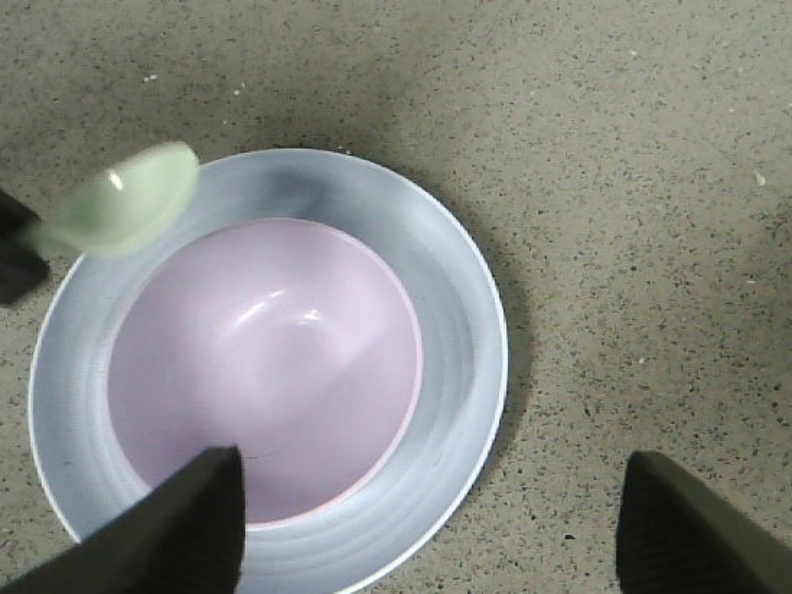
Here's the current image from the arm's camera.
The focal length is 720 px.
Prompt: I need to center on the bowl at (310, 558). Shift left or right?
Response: left

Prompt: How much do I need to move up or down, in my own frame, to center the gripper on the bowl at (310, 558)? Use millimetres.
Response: 140 down

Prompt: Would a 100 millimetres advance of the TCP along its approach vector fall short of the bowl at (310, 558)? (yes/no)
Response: yes

